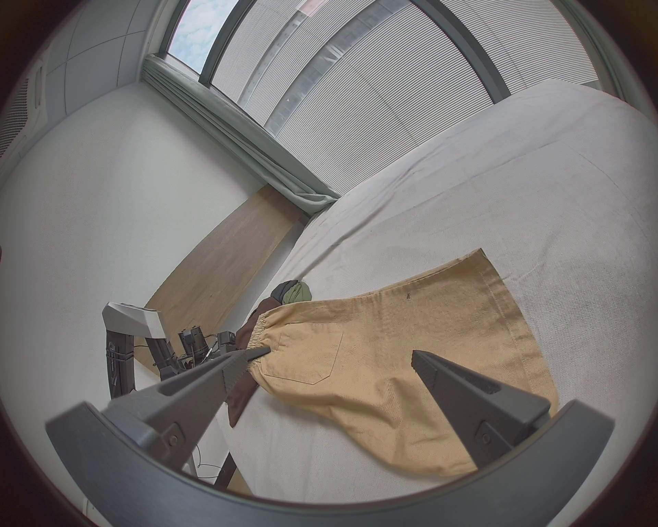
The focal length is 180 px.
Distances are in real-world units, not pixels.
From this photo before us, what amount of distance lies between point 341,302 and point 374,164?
3.471 ft

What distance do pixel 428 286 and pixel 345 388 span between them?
197 millimetres

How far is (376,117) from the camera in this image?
857mm

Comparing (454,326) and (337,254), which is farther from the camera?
(337,254)

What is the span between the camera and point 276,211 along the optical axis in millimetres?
1315

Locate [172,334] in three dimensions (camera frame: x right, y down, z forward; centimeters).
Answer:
(-78.5, 35.0, 67.9)

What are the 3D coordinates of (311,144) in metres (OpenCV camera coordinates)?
(-0.121, -0.830, 1.092)

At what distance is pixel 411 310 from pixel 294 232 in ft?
4.024

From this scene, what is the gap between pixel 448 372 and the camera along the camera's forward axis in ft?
0.201

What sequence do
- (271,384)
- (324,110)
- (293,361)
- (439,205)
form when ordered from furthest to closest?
(324,110)
(439,205)
(293,361)
(271,384)

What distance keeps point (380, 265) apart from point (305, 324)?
0.215 metres

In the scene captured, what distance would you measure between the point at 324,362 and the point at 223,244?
1.008 m

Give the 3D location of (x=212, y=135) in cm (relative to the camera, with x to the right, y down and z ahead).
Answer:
(-92.2, -101.9, 106.7)

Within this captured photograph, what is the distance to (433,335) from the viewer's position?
0.208 meters

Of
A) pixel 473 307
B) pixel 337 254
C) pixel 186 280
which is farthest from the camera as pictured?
pixel 186 280

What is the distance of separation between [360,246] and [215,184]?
119.0 centimetres

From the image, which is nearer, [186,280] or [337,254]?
[337,254]

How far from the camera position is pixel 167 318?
0.690m

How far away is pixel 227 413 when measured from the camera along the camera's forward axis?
0.416m

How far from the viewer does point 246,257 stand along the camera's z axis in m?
1.066

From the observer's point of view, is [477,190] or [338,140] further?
[338,140]

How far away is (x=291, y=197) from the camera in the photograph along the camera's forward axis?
1.286 meters

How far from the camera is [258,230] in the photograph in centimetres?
118.0
